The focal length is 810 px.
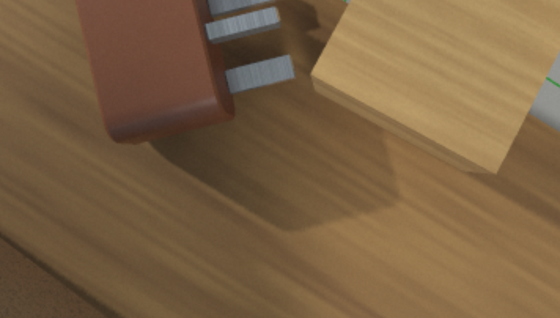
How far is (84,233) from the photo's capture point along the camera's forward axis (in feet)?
0.76

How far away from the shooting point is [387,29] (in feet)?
0.58

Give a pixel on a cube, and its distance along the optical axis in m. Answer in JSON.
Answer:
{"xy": [447, 38], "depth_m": 0.177}

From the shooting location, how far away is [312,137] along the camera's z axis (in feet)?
0.74

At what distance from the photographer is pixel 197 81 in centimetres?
19.5

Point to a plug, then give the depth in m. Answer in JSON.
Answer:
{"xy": [170, 48], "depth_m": 0.196}

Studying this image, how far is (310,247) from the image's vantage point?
226mm

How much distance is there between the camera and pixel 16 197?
23.1 cm

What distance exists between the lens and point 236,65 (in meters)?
0.23

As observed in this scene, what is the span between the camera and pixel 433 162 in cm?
22.3
